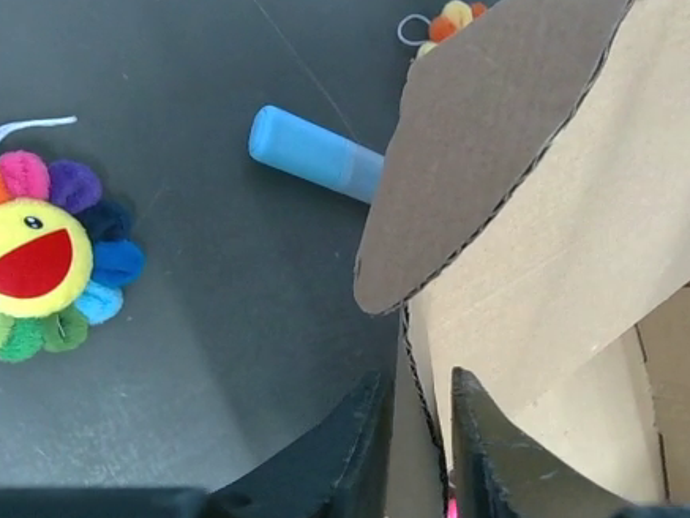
> I need the depth offset of the spot at <2, 291> relative to the spot at <577, 158>, please. Tell me briefly.
3.0cm more distance.
> Compute the depth difference, the spot at <578, 460> minus the spot at <671, 187>. Tell me briefly.
Looks like 13.6cm.
> What's the distance to the spot at <193, 484> from the camera position? Tell me briefly.
About 26.2cm.
> Is the spot at <139, 127> nearer to the camera than the spot at <403, 190>, or the other way round? Tell me briefly.
Going with the spot at <403, 190>.
> Could you tell me how far apart the spot at <139, 127> and the spot at <578, 460> really are? Tell me briefly.
~32.1cm
